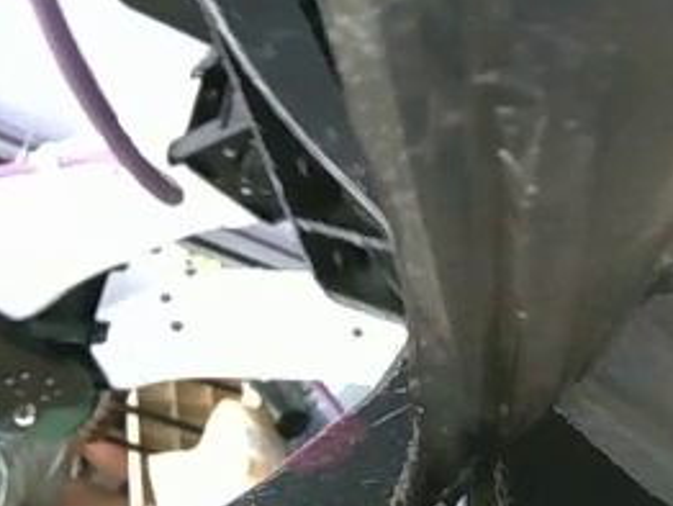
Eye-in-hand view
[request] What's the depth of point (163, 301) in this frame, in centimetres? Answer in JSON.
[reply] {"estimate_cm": 57}
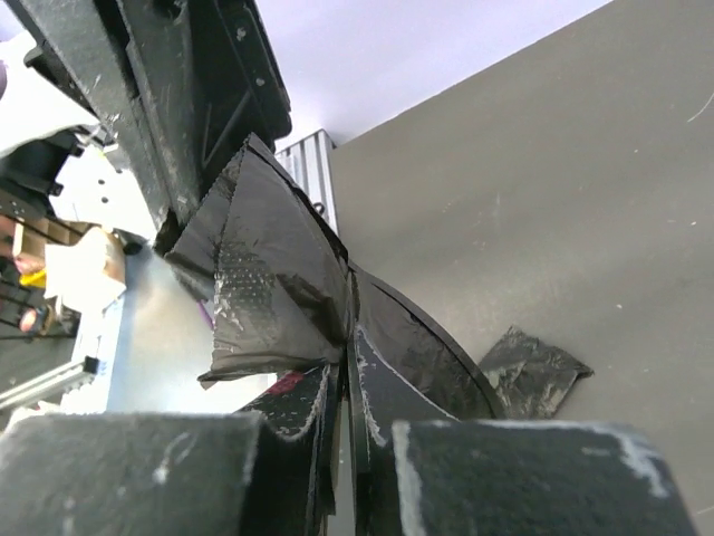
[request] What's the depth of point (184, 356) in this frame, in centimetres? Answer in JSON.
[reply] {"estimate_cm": 68}
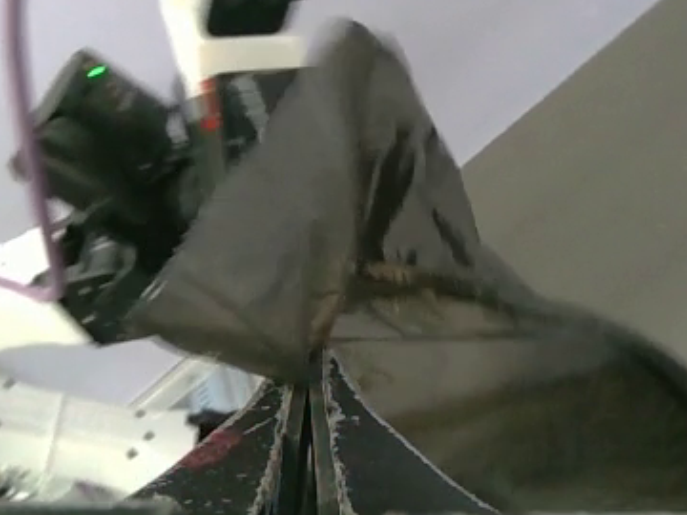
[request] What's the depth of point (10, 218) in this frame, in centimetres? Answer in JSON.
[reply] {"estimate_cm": 76}
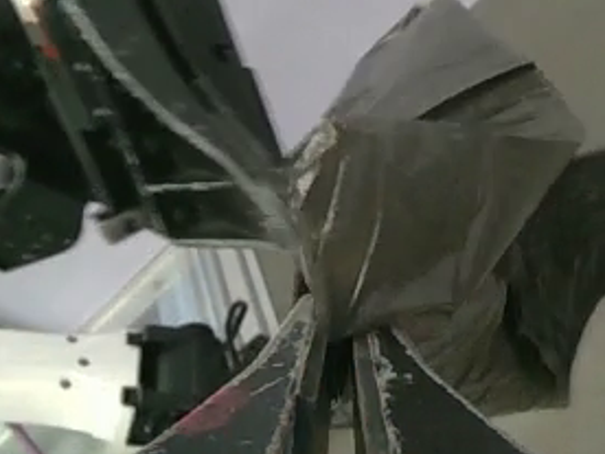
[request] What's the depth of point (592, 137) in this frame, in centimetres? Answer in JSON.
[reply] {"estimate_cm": 63}
